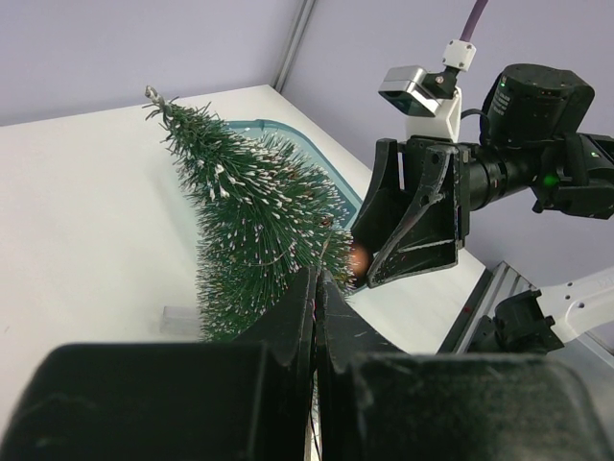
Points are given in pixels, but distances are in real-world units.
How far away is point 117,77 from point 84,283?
1.338 feet

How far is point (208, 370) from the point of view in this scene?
0.107ft

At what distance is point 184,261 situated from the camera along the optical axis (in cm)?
52.8

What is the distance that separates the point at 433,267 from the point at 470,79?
59.1 centimetres

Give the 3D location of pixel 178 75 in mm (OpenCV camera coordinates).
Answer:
(-273, -319, 764)

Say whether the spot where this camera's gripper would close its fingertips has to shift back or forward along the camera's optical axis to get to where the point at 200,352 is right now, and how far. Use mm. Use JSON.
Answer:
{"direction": "back", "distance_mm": 115}

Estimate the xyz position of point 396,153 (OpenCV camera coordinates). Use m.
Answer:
(0.077, -0.071, 0.339)

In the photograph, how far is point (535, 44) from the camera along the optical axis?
66.5 centimetres

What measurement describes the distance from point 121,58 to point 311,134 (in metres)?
0.426

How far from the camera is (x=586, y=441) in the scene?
2.9 cm

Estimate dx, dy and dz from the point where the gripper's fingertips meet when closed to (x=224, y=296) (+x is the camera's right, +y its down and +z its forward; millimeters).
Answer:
(-47, 15, 50)

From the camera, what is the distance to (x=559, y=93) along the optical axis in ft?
0.936

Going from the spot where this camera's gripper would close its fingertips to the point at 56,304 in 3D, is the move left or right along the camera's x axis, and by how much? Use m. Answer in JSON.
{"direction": "left", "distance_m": 0.293}

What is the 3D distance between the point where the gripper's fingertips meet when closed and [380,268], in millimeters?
157

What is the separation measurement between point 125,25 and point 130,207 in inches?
12.34

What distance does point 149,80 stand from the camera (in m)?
0.719

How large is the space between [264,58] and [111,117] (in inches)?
16.48

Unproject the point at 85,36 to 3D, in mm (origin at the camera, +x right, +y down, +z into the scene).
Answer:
(-352, -304, 577)

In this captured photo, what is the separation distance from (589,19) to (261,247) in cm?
74.2

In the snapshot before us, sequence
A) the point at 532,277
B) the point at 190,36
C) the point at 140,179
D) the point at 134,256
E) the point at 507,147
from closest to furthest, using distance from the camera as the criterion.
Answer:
1. the point at 507,147
2. the point at 134,256
3. the point at 140,179
4. the point at 190,36
5. the point at 532,277

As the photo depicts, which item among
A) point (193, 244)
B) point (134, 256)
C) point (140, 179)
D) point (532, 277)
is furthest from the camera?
point (532, 277)

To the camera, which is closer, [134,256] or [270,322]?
[270,322]

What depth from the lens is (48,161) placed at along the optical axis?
0.550 meters

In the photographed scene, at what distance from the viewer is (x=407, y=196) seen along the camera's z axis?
34.6 centimetres

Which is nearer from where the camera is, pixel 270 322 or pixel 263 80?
pixel 270 322

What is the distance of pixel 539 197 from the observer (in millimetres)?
349

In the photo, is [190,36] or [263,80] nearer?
[190,36]
